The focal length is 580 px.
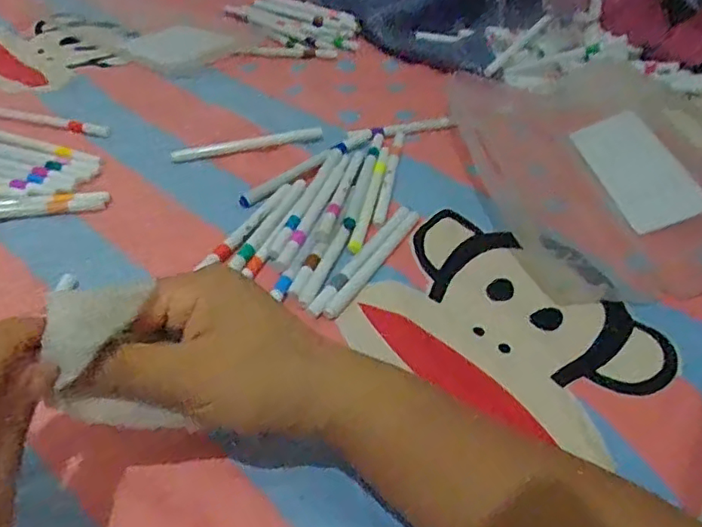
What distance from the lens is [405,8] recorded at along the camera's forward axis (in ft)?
2.204

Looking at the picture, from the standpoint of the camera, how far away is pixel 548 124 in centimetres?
53.3

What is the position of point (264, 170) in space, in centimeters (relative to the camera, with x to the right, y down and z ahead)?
(-7.0, -7.6, 47.9)

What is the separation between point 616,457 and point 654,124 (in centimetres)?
35.2

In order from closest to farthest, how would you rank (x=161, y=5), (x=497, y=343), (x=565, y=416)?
(x=565, y=416)
(x=497, y=343)
(x=161, y=5)

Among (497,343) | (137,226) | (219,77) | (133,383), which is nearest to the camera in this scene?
(133,383)

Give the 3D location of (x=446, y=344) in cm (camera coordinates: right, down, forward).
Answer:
(5.9, 5.0, 35.8)

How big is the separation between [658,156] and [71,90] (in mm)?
550

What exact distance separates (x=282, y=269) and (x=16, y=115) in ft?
1.067

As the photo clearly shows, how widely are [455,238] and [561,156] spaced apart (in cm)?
14.6

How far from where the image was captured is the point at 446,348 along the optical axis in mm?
357

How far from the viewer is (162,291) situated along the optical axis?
24.7cm

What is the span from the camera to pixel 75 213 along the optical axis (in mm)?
449

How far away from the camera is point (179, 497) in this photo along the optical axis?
0.281 meters

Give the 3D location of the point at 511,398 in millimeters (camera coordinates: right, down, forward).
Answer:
(94, 78, 336)

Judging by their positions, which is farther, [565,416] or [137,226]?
[137,226]

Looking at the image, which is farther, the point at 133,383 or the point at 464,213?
the point at 464,213

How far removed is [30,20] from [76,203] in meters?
0.396

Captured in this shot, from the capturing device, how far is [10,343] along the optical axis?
0.698 feet

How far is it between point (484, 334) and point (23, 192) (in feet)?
1.177

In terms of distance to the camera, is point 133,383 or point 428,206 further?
point 428,206

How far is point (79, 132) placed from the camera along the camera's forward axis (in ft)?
1.699

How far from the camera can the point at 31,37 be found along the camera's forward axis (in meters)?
0.680
